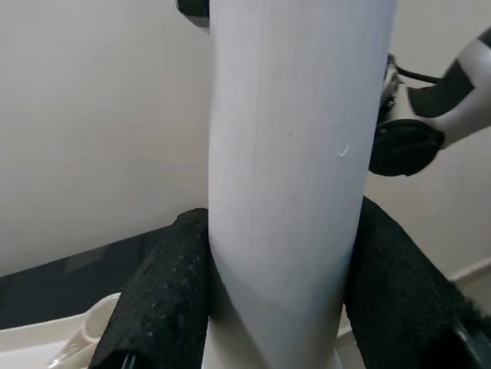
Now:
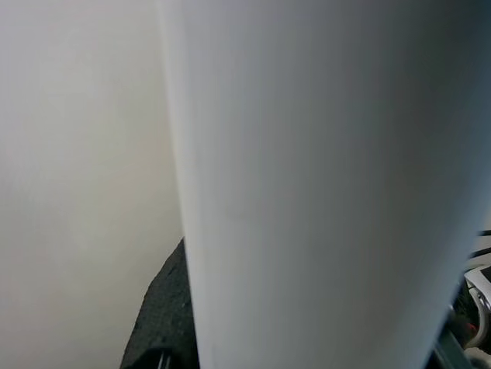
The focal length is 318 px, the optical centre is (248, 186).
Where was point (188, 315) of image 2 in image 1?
on the gripper
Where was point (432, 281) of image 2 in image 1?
on the gripper
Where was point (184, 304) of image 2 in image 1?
on the gripper
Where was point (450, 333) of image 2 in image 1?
on the gripper
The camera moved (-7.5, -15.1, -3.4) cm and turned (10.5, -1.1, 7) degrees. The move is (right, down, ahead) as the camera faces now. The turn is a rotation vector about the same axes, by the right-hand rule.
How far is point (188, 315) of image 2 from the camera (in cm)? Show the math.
Same point in image 1: it moves with the camera, so can't triangulate
Depth by eye ≈ 6.7 cm
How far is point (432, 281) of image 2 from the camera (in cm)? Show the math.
Same point in image 1: it moves with the camera, so can't triangulate
Depth by eye ≈ 8.4 cm
